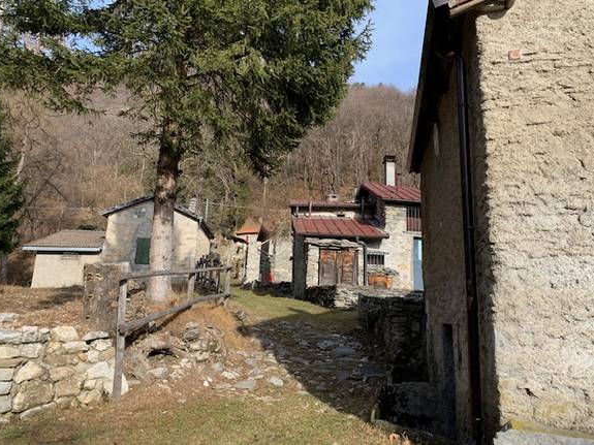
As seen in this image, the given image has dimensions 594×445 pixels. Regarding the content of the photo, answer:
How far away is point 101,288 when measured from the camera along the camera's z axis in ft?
18.2

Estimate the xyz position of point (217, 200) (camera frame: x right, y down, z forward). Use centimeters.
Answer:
(-793, -217, 4042)

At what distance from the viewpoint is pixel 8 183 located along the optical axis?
17.8 m

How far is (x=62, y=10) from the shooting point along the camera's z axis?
7330 millimetres

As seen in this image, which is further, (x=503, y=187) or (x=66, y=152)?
(x=66, y=152)

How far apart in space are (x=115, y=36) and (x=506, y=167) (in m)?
7.53

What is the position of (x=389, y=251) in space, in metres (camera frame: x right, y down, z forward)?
(5.23, 1.62, 22.57)

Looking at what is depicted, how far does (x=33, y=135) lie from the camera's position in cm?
2286

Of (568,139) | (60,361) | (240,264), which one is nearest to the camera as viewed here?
(568,139)

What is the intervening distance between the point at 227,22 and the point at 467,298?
6183 millimetres

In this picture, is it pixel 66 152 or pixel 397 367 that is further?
pixel 66 152

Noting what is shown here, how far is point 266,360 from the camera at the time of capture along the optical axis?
294 inches

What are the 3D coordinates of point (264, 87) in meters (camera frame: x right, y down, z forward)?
(-0.65, -2.76, 8.23)

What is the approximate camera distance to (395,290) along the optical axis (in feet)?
52.3

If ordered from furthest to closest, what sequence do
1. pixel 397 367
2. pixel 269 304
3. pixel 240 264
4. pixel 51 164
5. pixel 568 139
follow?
pixel 240 264, pixel 51 164, pixel 269 304, pixel 397 367, pixel 568 139

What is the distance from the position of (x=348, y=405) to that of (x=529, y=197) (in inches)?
146

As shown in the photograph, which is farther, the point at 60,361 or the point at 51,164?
the point at 51,164

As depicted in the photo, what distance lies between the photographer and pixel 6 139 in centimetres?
1833

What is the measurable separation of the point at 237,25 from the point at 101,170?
102 ft

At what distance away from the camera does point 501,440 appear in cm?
278

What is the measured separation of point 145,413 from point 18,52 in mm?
6587

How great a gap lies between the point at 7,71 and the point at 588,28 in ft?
27.4

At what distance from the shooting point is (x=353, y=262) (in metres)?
19.5
